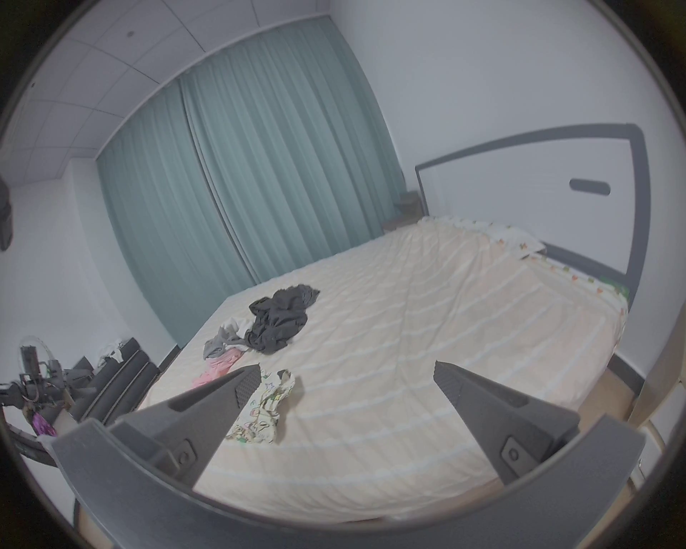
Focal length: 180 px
line length point (373, 387) to point (188, 279) (cm):
219.1
line length point (244, 258) to point (282, 393) (cm):
161.3
line length point (313, 415) to point (233, 329) (cm):
50.4
